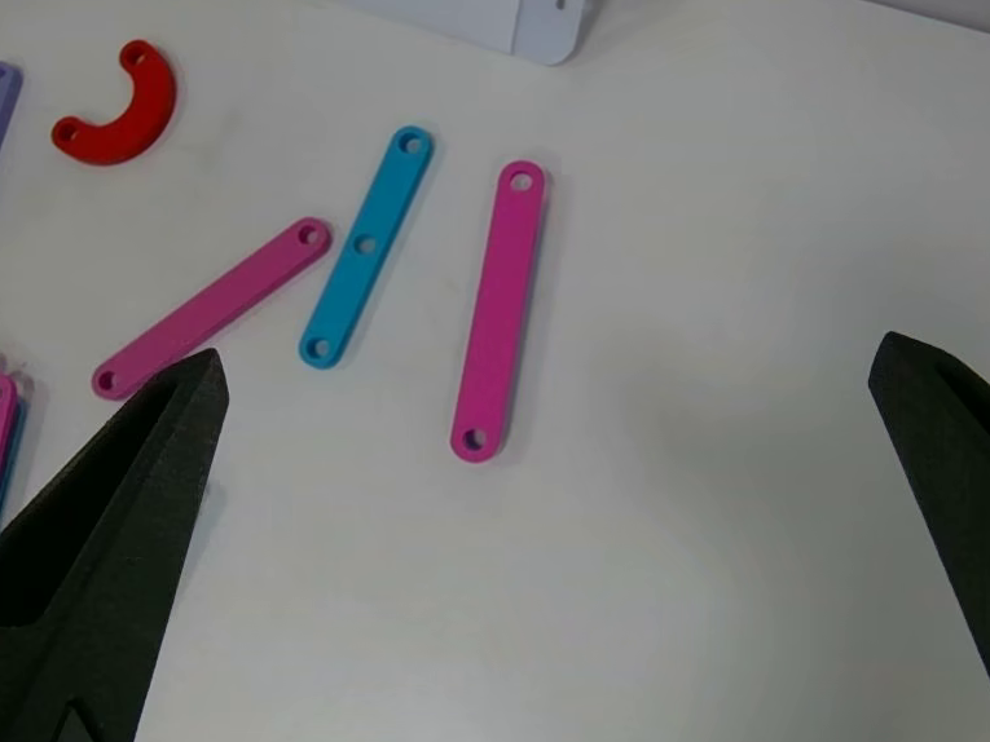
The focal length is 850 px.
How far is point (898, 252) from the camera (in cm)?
34.6
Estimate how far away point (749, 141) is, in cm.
36.6
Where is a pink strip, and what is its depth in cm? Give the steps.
Location: (275, 264)
Edges: (97, 393), (327, 225)
Size in the image = √((327 − 97)² + (393 − 225)²) = 285 px
Actual size ≈ 13.3 cm
Depth = focal length × actual size / size in the image = 850 × 13.3 / 285 = 39.7 cm
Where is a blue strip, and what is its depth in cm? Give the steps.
Location: (338, 312)
Edges: (313, 366), (420, 129)
Size in the image = √((420 − 313)² + (366 − 129)²) = 260 px
Actual size ≈ 12.0 cm
Depth = focal length × actual size / size in the image = 850 × 12.0 / 260 = 39.2 cm
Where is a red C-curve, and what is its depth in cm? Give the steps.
Location: (101, 144)
Edges: (81, 161), (167, 62)
Size in the image = √((167 − 81)² + (161 − 62)²) = 131 px
Actual size ≈ 6.4 cm
Depth = focal length × actual size / size in the image = 850 × 6.4 / 131 = 41.5 cm
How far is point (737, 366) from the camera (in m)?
0.35
